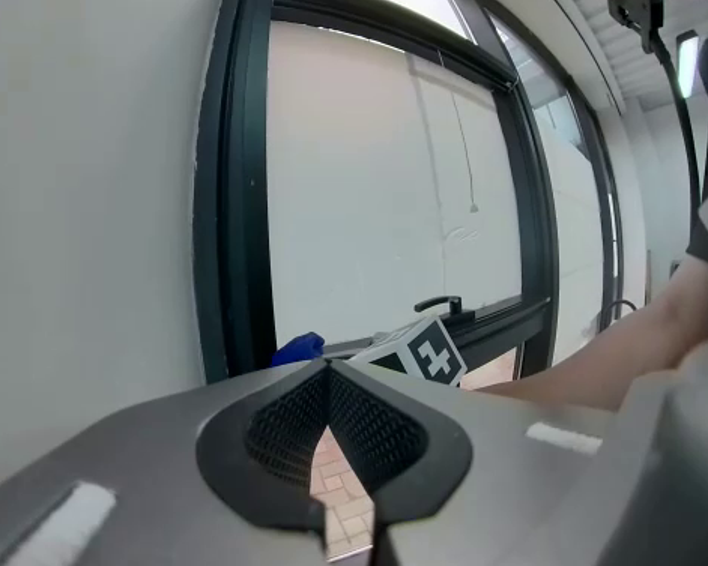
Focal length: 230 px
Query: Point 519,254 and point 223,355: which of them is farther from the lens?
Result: point 519,254
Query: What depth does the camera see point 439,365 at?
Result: 18 cm
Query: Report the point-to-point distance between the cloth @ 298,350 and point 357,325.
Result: 18 cm
